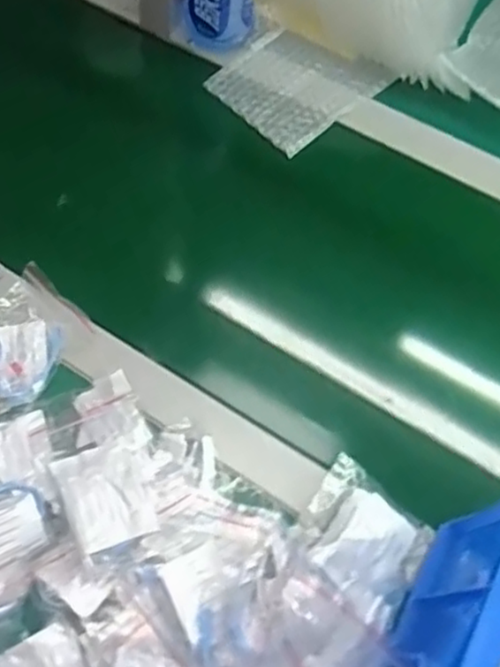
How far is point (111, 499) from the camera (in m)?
0.46
